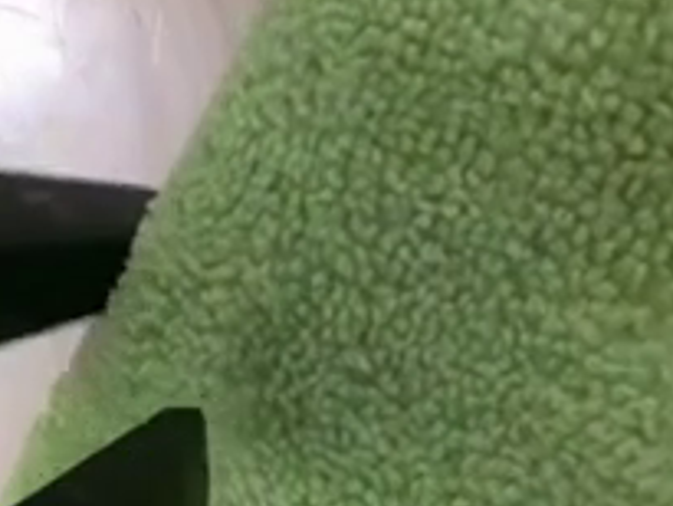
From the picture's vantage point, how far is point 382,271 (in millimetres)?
100

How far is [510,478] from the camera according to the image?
0.309ft

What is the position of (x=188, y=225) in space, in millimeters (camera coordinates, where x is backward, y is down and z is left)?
(-112, -3, 15)

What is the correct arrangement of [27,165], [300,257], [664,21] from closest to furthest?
[664,21], [300,257], [27,165]

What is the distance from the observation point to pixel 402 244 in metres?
0.099

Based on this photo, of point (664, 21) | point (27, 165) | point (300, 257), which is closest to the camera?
point (664, 21)

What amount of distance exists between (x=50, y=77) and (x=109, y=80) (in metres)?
0.013

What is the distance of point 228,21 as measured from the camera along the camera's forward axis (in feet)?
0.431

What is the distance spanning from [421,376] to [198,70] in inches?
2.18

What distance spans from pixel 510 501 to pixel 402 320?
19 millimetres

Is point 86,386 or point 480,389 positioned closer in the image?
point 480,389

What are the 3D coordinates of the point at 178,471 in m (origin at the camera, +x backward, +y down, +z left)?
(-0.092, 0.019, 0.013)

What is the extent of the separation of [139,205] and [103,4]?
0.109 ft

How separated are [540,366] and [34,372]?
0.292 feet

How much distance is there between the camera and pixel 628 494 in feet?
0.286

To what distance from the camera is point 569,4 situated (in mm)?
88

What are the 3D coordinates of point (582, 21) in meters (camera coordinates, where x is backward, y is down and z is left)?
(-0.087, -0.019, -0.020)

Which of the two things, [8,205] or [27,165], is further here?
[27,165]

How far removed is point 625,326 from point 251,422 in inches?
1.60

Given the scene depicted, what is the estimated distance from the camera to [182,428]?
10.0 cm

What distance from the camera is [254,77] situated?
0.107 meters

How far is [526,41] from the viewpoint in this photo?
9.0 centimetres

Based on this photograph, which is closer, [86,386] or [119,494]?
[119,494]
